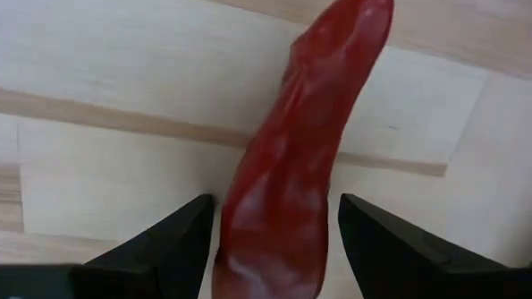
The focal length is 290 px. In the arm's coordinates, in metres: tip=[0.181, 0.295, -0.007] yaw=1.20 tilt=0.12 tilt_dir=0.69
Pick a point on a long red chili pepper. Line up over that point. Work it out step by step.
Long red chili pepper: at (304, 174)
Going straight down, the gripper lands at: (274, 206)
Error right in the picture ~ 0.005 m
Error up in the picture ~ 0.023 m
Picture right, in the arm's axes = (cos(yaw), sin(yaw)) = (cos(1.20), sin(1.20)) = (0.362, 0.932)
Picture up, in the arm's axes = (-sin(yaw), cos(yaw)) = (-0.932, 0.362)
Move = error right * picture right + error up * picture up = 0.005 * (0.362, 0.932) + 0.023 * (-0.932, 0.362) = (-0.020, 0.013) m
Goal = tip + move = (0.181, 0.295) + (-0.020, 0.013) = (0.161, 0.308) m
Length of the move = sqrt((-0.020)**2 + 0.013**2) = 0.024 m
Lined up before moving (within 0.02 m)? 0.024 >= 0.02, so no
